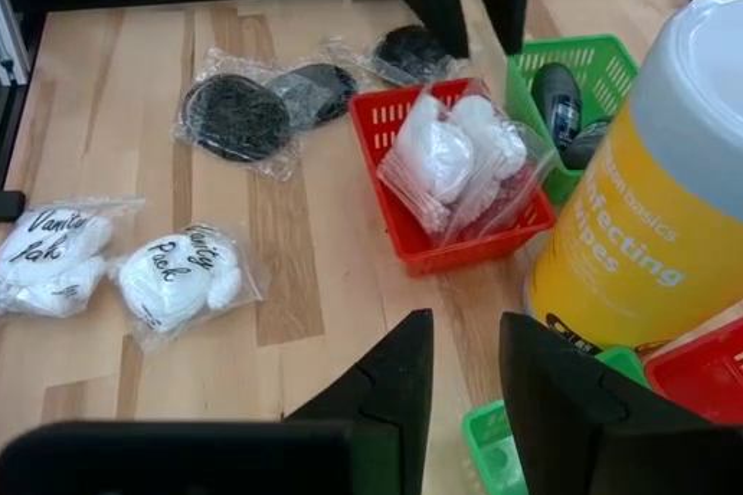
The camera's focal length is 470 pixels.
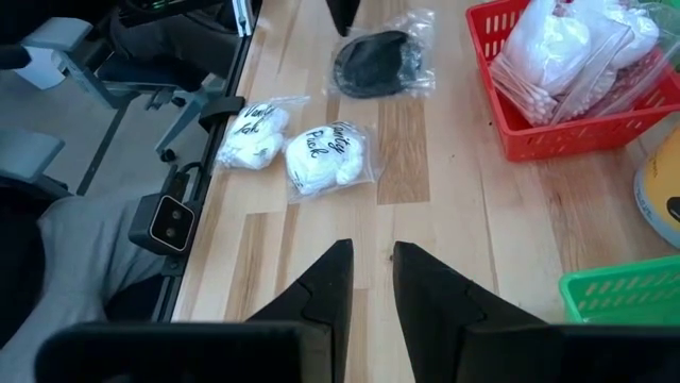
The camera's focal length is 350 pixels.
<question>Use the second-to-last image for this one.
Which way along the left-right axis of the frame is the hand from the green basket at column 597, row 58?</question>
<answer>Left</answer>
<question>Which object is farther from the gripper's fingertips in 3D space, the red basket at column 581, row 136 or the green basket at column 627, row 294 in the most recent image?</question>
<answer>The red basket</answer>
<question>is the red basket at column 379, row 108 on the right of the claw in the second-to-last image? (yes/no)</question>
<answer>No</answer>
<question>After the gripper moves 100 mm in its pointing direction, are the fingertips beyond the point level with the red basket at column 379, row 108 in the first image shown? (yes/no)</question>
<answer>No</answer>
